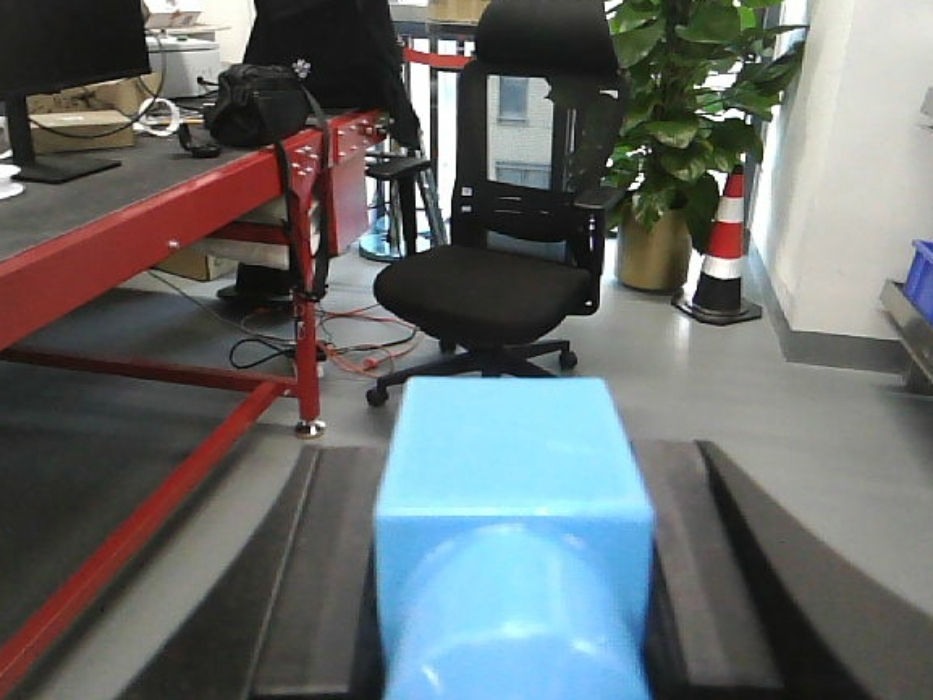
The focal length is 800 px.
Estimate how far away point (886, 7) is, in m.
2.036
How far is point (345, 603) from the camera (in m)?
0.079
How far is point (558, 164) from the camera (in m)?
2.143
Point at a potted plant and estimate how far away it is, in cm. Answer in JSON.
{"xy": [700, 68], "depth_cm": 260.6}
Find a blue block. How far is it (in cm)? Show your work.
Position in the image: (513, 484)
Endpoints: (374, 538), (654, 538)
Apparent size = 654 - 374 = 280 px
True size ≈ 2.8 cm
Depth = focal length · true size / apparent size = 800 · 2.8 / 280 = 8.0 cm
